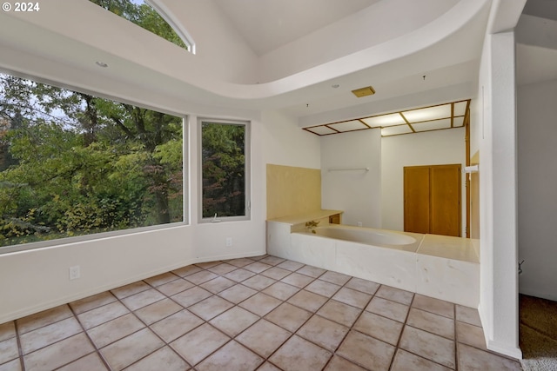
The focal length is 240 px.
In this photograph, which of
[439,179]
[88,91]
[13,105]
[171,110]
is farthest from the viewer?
[439,179]

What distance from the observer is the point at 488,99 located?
1.66 m

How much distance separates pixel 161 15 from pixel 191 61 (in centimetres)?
76

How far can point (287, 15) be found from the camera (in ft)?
11.0

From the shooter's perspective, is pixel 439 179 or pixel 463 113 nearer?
pixel 463 113

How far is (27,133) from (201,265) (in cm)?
236

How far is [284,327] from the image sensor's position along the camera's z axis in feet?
6.33

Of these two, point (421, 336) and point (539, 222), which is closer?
point (421, 336)

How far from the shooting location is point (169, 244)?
3158 millimetres

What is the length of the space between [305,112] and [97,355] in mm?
3996

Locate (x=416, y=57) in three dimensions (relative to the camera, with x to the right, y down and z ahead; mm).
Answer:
(1272, -1180, 2184)

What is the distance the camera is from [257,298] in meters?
2.40

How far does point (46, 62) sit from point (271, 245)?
335 centimetres

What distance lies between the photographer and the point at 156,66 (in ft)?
7.76

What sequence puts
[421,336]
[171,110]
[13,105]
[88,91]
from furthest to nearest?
1. [171,110]
2. [88,91]
3. [13,105]
4. [421,336]

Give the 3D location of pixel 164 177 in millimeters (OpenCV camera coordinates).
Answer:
(-1542, -106, 3215)

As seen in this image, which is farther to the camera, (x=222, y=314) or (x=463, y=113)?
(x=463, y=113)

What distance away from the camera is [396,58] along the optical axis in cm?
219

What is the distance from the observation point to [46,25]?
1733 mm

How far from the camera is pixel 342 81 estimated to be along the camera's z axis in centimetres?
267

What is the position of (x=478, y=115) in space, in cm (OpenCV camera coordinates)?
(191, -67, 226)

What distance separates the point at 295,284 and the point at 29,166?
9.54 ft

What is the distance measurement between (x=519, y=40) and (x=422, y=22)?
3.89ft
